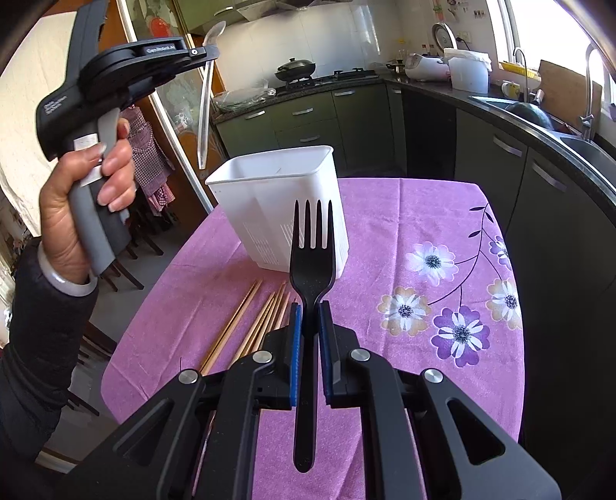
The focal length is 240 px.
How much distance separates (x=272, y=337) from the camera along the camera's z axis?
0.10m

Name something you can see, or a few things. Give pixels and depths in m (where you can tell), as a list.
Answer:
- white utensil holder (277,204): 0.231 m
- spoon (206,100)
- purple flowered tablecloth (424,308): 0.241 m
- black plastic fork (312,265): 0.133 m

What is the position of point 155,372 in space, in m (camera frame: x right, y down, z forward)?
(-0.218, 0.172, 0.262)

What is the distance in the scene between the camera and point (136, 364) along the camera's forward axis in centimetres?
27.6

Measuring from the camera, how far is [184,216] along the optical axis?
1428mm

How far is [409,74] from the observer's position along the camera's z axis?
100.1cm

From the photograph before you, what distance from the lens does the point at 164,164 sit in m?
1.16

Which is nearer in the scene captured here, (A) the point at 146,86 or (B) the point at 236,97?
(A) the point at 146,86

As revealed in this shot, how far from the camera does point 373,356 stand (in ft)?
0.25

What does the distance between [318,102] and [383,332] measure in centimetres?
162.6

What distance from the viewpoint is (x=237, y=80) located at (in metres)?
1.64

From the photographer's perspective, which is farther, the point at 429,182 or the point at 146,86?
the point at 429,182

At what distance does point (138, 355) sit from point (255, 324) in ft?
0.73

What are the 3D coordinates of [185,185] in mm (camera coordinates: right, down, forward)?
(-714, -405, 1238)

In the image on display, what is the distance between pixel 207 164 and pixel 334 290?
4.716ft

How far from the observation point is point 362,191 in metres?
0.43

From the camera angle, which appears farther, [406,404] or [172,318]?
[172,318]

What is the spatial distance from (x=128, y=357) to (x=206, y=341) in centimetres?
17.3
